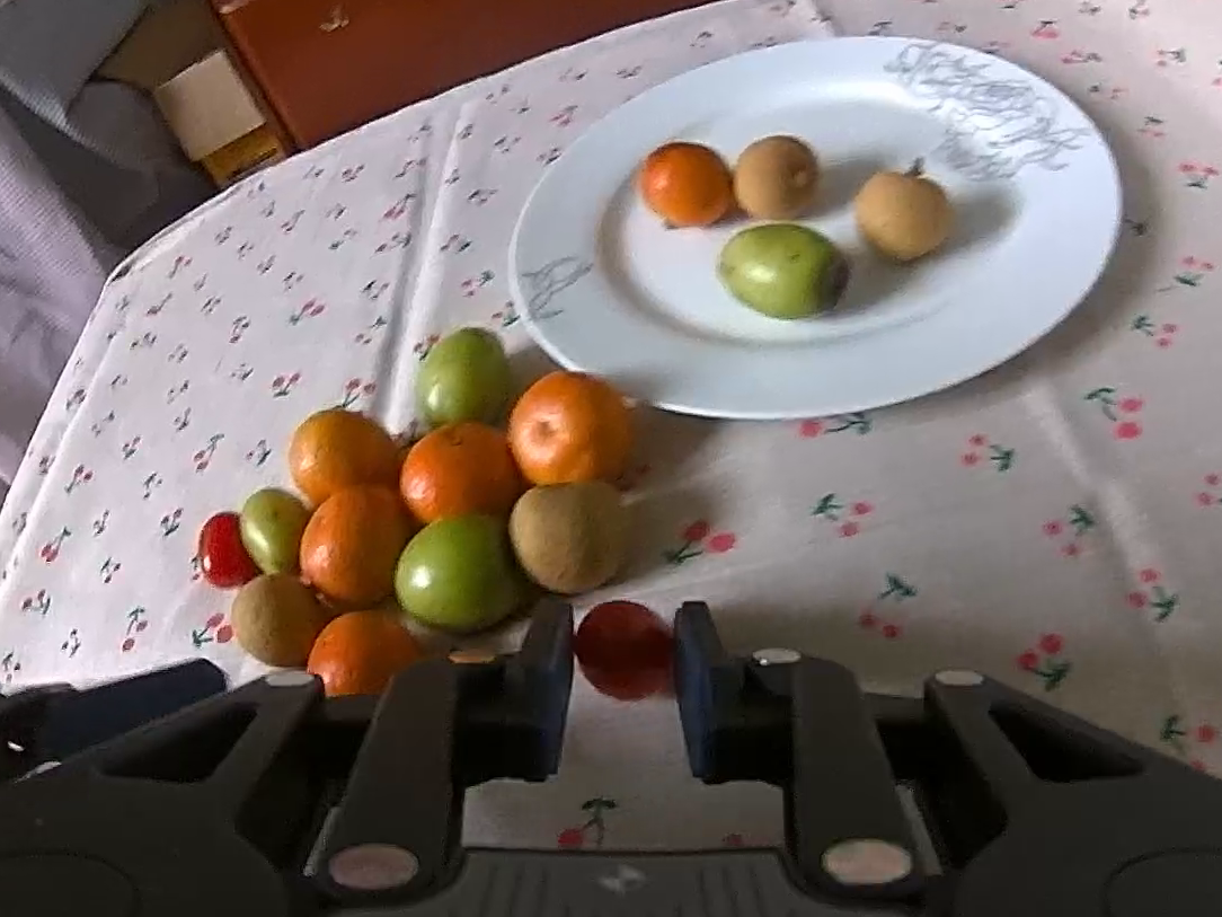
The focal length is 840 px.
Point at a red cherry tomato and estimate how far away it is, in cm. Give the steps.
Pixel: (626, 649)
Edge pixels: (625, 600), (625, 701)
Size in the image = 701 - 600 = 101 px
True size ~ 1.8 cm
Distance = focal length * true size / size in the image = 840 * 1.8 / 101 = 15.0 cm
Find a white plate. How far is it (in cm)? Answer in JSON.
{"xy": [1026, 319], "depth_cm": 20.1}
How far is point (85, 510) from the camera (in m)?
0.31
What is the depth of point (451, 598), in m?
0.20
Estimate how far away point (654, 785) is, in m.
0.17
